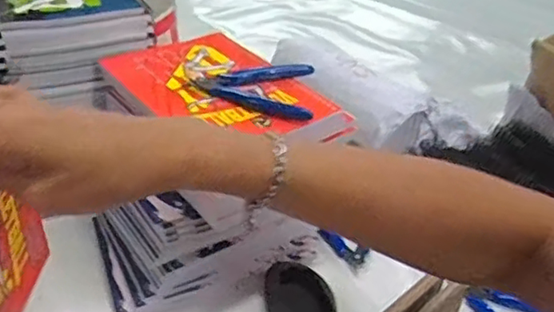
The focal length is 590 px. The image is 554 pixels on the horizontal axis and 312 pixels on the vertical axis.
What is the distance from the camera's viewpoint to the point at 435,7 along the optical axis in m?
1.268

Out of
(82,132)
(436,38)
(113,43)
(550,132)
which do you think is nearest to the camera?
(82,132)

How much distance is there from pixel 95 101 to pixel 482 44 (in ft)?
2.537

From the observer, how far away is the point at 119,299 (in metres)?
0.548

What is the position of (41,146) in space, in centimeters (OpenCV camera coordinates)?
(-11.4, -0.5, 27.6)

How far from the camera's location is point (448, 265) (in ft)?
1.186

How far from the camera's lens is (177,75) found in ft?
1.828

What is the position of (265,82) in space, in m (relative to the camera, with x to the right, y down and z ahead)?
(-0.012, -0.069, 0.555)

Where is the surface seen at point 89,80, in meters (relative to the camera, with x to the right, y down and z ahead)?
(-0.187, -0.075, 0.574)

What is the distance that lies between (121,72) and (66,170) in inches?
10.98

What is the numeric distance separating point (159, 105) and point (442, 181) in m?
0.265

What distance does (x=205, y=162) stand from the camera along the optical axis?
299mm

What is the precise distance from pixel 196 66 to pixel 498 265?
335mm

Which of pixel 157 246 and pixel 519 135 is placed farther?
pixel 519 135

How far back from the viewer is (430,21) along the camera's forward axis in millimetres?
1207

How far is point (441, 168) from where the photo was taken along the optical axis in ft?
1.143

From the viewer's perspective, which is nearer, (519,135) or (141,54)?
(141,54)

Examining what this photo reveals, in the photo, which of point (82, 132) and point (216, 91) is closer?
point (82, 132)

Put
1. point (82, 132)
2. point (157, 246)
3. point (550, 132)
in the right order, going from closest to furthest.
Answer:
1. point (82, 132)
2. point (157, 246)
3. point (550, 132)

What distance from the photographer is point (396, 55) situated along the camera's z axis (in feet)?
3.423

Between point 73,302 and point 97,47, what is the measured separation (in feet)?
0.829

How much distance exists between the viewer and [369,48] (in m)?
1.068

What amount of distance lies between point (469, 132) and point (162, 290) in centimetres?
45.5
